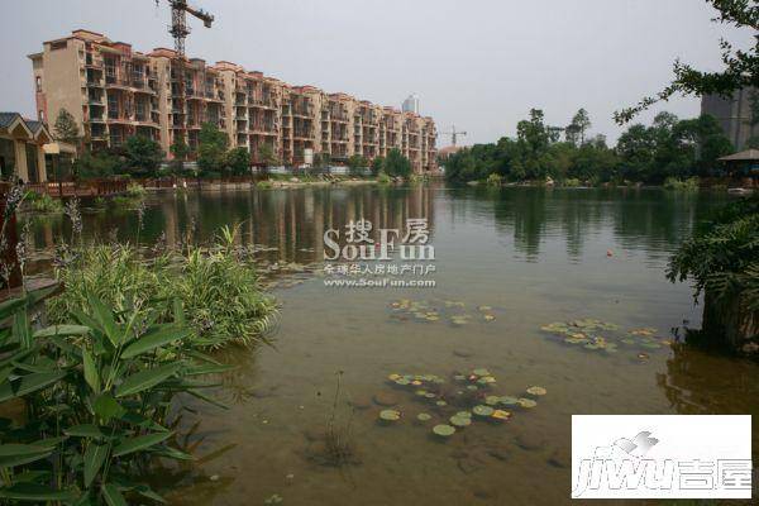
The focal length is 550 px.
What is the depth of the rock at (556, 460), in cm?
423.4
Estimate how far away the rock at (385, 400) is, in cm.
525.4
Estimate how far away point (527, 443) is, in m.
4.480
